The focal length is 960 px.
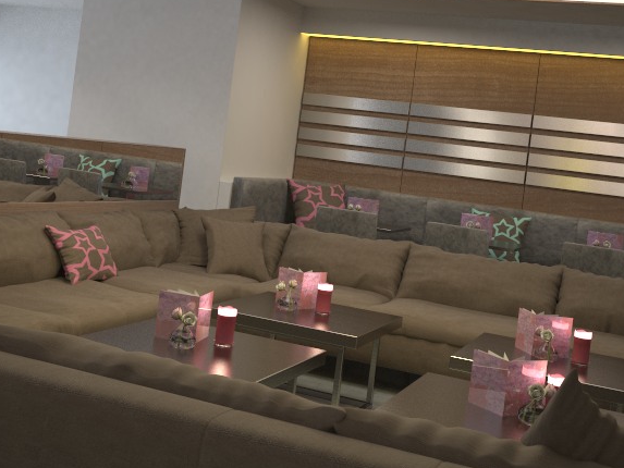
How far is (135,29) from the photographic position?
658 cm

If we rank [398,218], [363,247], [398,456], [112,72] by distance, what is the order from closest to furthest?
[398,456], [363,247], [112,72], [398,218]

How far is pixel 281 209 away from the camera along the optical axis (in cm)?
701

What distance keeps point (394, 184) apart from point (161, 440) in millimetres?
5726

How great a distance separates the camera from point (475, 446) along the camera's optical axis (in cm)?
167

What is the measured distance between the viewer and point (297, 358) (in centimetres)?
324

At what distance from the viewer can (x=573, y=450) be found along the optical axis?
1.67 metres

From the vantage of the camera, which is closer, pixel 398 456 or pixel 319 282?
pixel 398 456

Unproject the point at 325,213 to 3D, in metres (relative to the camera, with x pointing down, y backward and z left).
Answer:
(-0.13, -5.90, -0.08)

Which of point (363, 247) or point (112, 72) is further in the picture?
point (112, 72)

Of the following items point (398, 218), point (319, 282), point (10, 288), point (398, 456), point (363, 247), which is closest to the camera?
point (398, 456)

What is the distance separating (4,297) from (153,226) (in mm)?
1452

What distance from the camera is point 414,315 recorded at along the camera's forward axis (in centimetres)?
458

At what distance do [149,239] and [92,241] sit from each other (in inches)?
29.1

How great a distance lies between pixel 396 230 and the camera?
624cm

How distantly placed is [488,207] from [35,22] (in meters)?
7.69

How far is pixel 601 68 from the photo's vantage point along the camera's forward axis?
6.74 m

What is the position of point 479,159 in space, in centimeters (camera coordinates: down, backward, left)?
(-55, -705, -122)

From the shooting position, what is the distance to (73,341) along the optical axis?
6.56 ft

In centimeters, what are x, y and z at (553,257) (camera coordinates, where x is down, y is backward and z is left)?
(15, -674, -166)

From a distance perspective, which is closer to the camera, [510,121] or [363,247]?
[363,247]

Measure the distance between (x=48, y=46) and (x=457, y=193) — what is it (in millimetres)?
7108

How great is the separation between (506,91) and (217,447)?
572cm
